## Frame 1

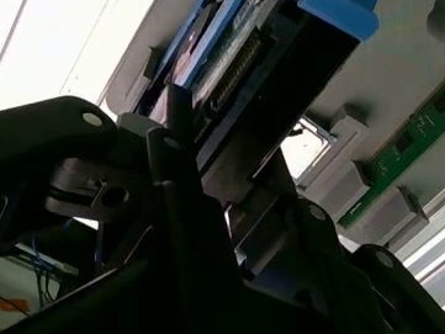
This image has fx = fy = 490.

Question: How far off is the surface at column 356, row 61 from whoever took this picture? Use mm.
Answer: 269 millimeters.

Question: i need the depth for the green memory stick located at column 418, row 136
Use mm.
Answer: 279 millimeters.

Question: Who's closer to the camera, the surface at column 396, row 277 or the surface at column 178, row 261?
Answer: The surface at column 178, row 261.

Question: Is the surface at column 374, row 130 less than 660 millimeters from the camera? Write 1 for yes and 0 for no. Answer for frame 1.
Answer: 1

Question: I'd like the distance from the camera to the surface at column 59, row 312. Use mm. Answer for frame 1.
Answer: 68 millimeters.

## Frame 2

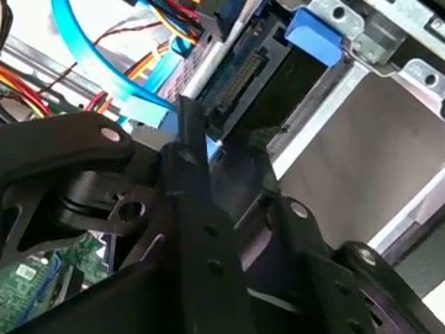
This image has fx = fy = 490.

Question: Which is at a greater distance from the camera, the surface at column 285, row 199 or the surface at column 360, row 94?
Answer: The surface at column 360, row 94.

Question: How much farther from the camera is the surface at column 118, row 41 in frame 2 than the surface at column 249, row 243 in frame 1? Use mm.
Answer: 168 millimeters.

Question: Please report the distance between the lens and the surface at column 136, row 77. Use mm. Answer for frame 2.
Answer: 238 millimeters.

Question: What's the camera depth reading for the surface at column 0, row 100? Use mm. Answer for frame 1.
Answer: 288 millimeters.

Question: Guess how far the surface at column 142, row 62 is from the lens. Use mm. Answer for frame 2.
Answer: 234 millimeters.

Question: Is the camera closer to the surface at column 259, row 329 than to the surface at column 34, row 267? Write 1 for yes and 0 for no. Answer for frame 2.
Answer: 1

